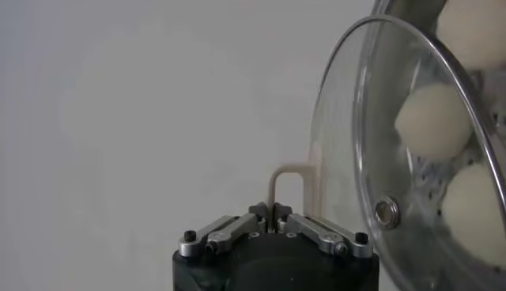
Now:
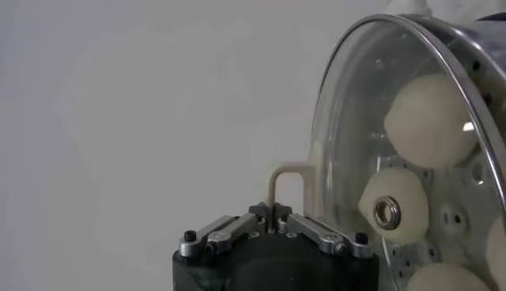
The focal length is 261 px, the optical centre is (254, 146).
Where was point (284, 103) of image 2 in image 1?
[306, 51]
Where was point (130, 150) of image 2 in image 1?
[149, 97]
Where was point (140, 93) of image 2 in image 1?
[159, 39]
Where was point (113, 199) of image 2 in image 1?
[134, 146]
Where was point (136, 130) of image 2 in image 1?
[155, 77]
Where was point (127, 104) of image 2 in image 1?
[146, 50]
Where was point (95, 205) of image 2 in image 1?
[116, 151]
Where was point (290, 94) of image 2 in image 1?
[312, 42]
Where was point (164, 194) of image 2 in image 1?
[183, 142]
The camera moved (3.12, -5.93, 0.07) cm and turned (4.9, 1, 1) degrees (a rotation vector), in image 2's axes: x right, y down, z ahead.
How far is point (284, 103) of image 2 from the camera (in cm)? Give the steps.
In image 1: (306, 51)
Lens distortion: small
Without the rotation = (306, 51) rotated by (-4.9, -1, -1) degrees = (299, 75)
Disparity in y = 75 - 103 = -28 px
Pixels from centre = 75 - 146 = -71 px
Depth = (focal length · move down - pixels from centre · move ahead) / disparity = (261 · (-5.93) - (-71) · 0.07) / (-28) = (-1547.73 - (-4.97)) / (-28) = -1542.76 / (-28) = 55.1 cm
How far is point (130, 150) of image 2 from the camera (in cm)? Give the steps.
In image 1: (149, 97)
Lens distortion: small
Without the rotation = (149, 97) rotated by (-4.9, -1, -1) degrees = (144, 121)
Disparity in y = 121 - 150 = -29 px
Pixels from centre = 121 - 146 = -25 px
Depth = (focal length · move down - pixels from centre · move ahead) / disparity = (261 · (-5.93) - (-25) · 0.07) / (-29) = (-1547.73 - (-1.75)) / (-29) = -1545.98 / (-29) = 53.3 cm
